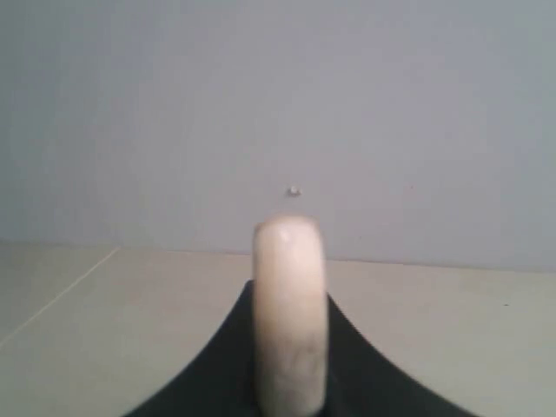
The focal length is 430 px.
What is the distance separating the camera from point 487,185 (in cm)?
50.2

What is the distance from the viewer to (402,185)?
555mm

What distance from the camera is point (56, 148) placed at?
2.970 ft

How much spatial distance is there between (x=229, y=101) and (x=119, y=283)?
17.92 inches

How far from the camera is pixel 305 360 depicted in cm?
7.7

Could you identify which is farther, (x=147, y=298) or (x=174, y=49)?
(x=147, y=298)

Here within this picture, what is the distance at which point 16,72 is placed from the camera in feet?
2.752

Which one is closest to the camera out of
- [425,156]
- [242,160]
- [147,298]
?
[425,156]

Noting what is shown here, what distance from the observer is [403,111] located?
1.657 feet

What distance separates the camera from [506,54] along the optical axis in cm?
42.6

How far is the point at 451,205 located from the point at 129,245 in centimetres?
70.0

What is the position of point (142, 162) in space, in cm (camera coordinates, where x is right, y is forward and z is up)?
(-24.6, 79.1, 5.3)

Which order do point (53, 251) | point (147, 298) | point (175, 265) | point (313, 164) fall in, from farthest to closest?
point (53, 251) > point (175, 265) > point (147, 298) > point (313, 164)

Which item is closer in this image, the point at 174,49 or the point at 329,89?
the point at 329,89

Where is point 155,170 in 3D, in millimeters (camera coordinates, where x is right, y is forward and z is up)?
(-220, 784, 39)

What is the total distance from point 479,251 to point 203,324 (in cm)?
40.1

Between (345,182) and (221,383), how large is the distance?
0.538 meters

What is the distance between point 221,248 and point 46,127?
444 millimetres

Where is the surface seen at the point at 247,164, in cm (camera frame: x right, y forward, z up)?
(-4.6, 66.8, 4.3)

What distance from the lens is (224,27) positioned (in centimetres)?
56.4

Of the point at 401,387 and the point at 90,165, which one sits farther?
the point at 90,165

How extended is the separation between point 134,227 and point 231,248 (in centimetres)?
25.4

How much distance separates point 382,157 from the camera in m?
0.549
